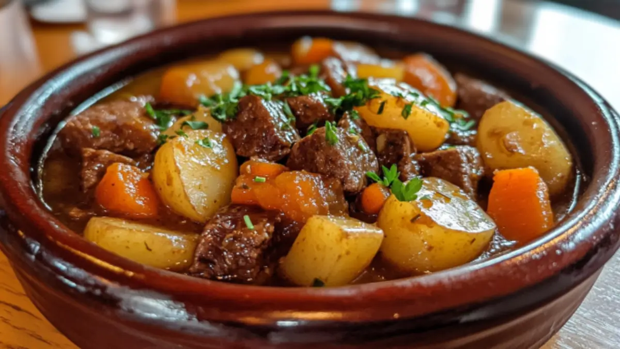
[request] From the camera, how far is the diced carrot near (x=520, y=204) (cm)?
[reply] 30.2 cm.
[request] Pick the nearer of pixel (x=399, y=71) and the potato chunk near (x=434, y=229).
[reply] The potato chunk near (x=434, y=229).
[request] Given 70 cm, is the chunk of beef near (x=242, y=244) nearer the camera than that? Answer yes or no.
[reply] Yes.
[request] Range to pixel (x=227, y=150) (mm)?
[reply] 320 mm.
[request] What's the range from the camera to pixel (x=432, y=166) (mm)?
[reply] 324 mm.
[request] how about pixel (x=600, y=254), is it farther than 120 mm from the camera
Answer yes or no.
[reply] Yes.
